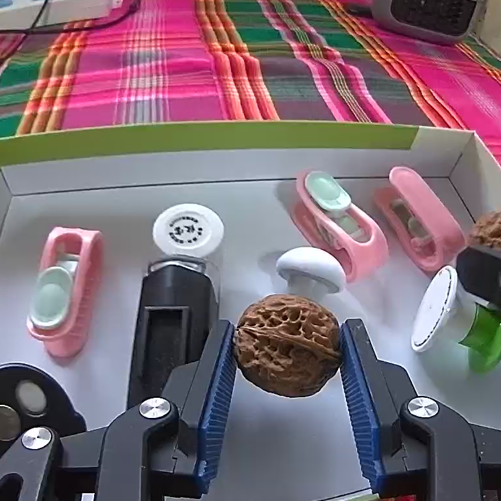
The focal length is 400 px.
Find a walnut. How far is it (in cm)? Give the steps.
Position in the image: (285, 343)
Edges: (234, 345), (337, 345)
Size in the image = 337 - 234 = 103 px
Real size ≈ 2.8 cm
Depth = focal length · real size / size in the image = 400 · 2.8 / 103 = 10.9 cm
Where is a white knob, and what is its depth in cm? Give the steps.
Position in the image: (313, 273)
Edges: (287, 284), (336, 259)
Size in the image = √((336 - 287)² + (284 - 259)²) = 55 px
Real size ≈ 2.0 cm
Depth = focal length · real size / size in the image = 400 · 2.0 / 55 = 14.5 cm
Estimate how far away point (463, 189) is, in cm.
20.7
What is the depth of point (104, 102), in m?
0.218
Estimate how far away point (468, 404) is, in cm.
13.5
